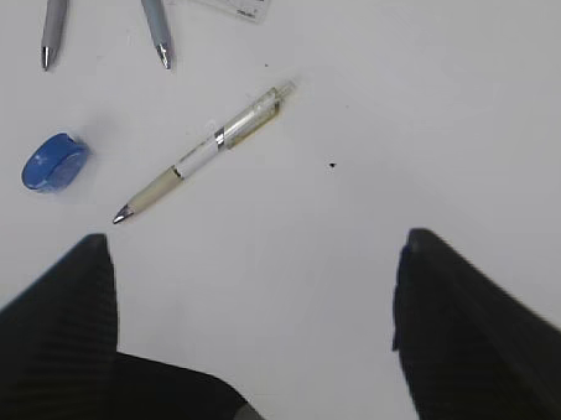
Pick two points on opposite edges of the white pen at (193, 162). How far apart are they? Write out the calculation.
True size ≈ 15.0 cm
Edge pixels: (115, 222), (294, 86)
Size in the image = √((294 - 115)² + (222 - 86)²) = 225 px
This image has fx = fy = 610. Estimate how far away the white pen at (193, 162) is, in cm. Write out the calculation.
Depth = focal length × true size / size in the image = 610 × 15.0 / 225 = 40.7 cm
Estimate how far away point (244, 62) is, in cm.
41.2
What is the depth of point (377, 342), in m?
0.38
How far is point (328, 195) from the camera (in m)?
0.40
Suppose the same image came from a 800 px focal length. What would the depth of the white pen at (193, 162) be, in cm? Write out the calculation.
Depth = focal length × true size / size in the image = 800 × 15.0 / 225 = 53.3 cm
